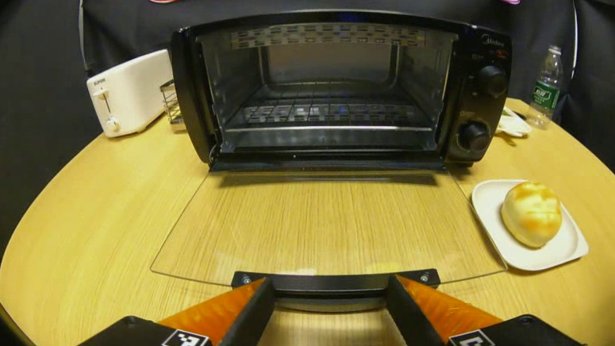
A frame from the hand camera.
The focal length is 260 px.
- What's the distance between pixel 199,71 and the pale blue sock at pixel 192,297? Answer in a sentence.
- I can't answer that: there isn't a pale blue sock in the photo.
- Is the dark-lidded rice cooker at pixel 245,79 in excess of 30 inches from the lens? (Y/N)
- I can't answer that: there isn't a dark-lidded rice cooker in the photo.
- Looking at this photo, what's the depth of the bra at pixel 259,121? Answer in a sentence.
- I can't tell, because I don't see any bra.
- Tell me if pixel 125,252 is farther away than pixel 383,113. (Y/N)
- N
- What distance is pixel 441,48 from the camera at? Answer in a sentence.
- The camera is separated from pixel 441,48 by 7.5 inches.
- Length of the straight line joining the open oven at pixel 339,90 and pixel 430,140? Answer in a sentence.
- The estimated distance from pixel 430,140 to the open oven at pixel 339,90 is 7.2 inches.
